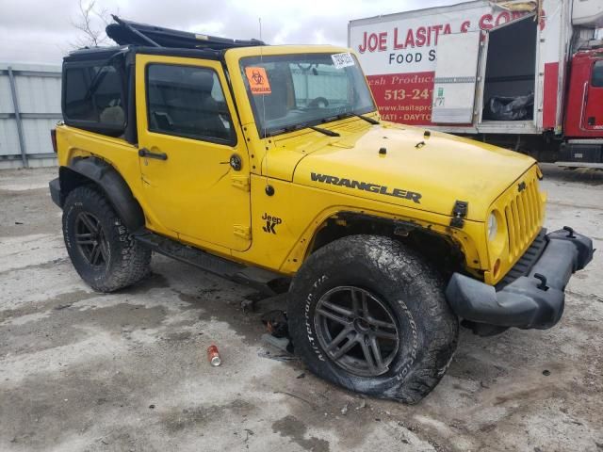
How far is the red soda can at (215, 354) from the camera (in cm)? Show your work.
Edge pixels: (210, 345), (217, 366)
Physical size: about 15.5 cm
Size in the image = sqrt((217 - 210)^2 + (366 - 345)^2) = 22 px
Focal length: about 490 px
Distance from the camera = focal length * physical size / size in the image = 490 * 15.5 / 22 = 345.2 cm
